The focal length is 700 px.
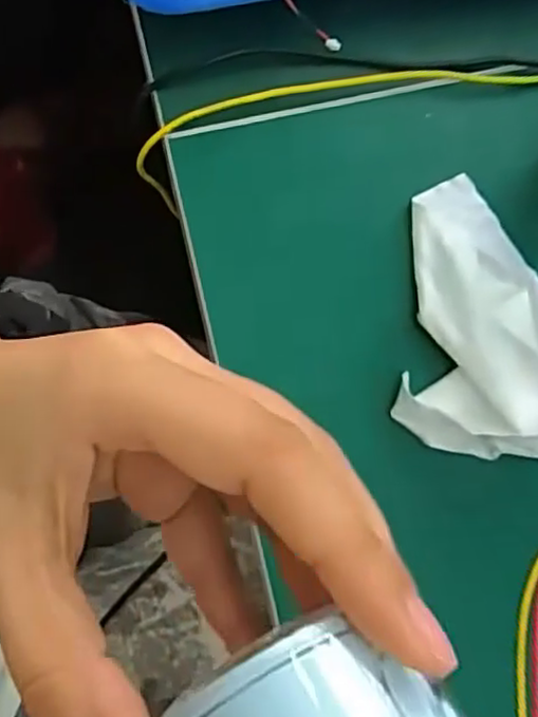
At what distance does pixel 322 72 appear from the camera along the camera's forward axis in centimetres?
33.1

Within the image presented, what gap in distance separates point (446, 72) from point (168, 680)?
33.1 centimetres

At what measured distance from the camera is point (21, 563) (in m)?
0.152

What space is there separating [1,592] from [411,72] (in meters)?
0.291

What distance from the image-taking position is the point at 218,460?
0.468ft

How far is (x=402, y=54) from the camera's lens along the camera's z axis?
337 mm

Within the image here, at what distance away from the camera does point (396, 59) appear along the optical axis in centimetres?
33.5

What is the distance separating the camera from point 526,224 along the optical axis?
335mm

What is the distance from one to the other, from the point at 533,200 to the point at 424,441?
12.2 centimetres

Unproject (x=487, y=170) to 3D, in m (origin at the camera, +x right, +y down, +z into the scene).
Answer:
(0.098, -0.090, 0.336)

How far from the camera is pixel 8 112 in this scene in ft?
2.469

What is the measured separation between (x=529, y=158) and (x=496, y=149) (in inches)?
0.58

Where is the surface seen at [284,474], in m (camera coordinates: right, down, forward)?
(0.001, 0.020, 0.140)

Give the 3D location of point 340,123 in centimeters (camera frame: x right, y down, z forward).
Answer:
(3.3, -11.5, 33.3)

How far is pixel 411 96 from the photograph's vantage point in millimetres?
335

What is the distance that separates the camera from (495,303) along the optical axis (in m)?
0.316

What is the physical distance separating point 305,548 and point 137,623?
286mm
